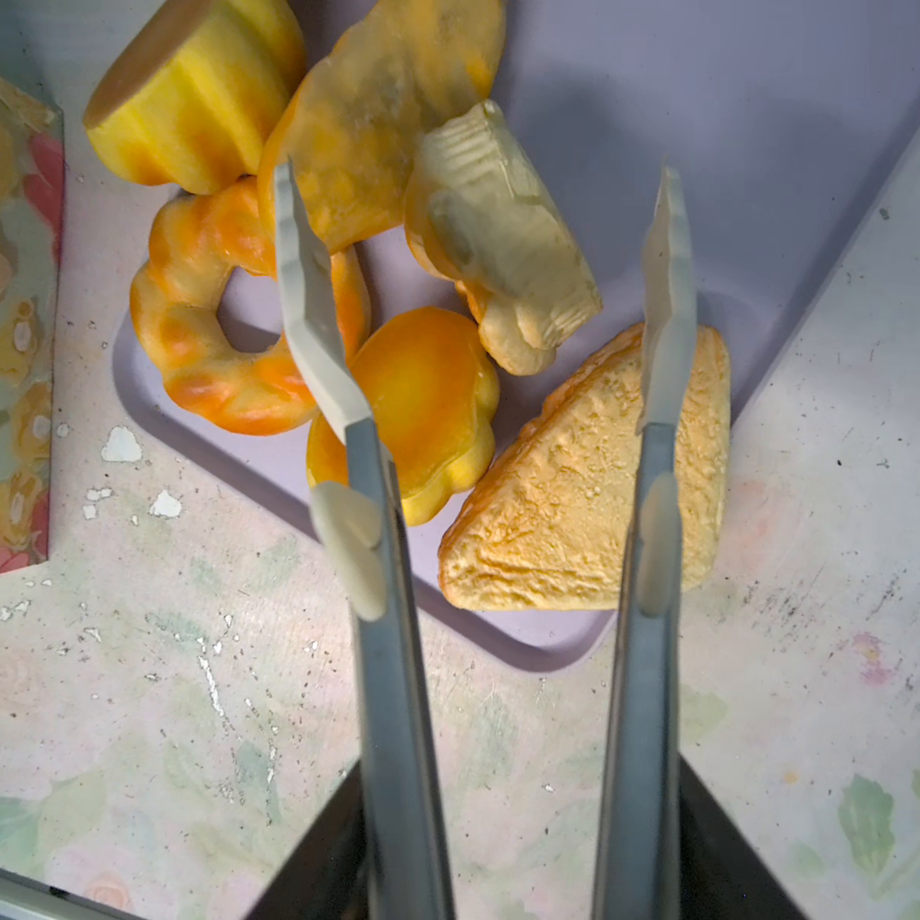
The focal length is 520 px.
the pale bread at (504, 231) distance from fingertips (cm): 14.0
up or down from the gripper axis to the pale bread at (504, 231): up
